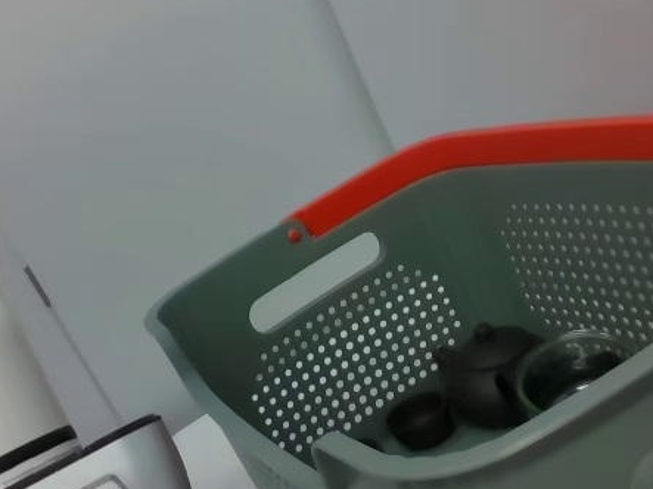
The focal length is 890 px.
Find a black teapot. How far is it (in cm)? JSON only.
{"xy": [478, 370], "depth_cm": 58.1}
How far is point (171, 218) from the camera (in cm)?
83.8
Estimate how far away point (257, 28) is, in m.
0.823
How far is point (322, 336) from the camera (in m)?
0.610
